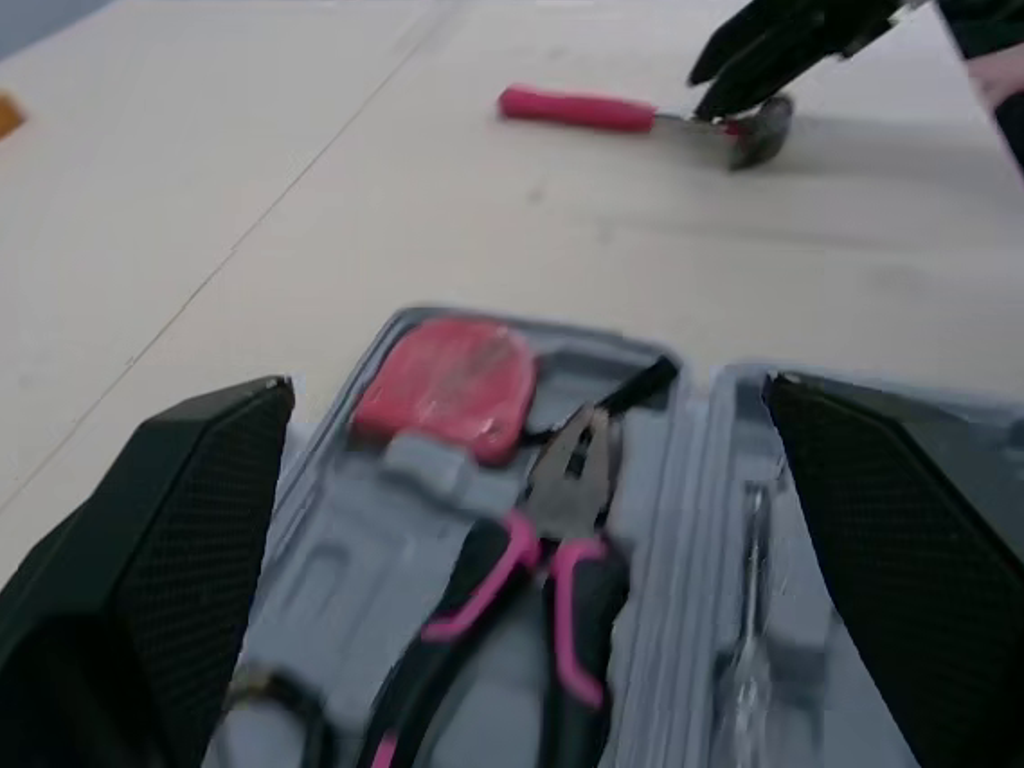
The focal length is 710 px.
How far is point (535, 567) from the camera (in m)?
0.206
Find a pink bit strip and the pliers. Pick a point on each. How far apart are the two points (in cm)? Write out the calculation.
Pink bit strip: at (524, 547), depth ≈ 20.3 cm
Pliers: at (553, 526), depth ≈ 20.8 cm
Offset across the image ≈ 1.0 cm
Depth offset = 20.8 - 20.3 = 0.5 cm
Distance = √(offset across the image² + depth offset²) = √(1.0² + 0.5²) = 1.1 cm
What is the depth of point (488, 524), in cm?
21.2
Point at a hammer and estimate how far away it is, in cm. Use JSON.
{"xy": [756, 133], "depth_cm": 36.7}
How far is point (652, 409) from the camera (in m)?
0.245
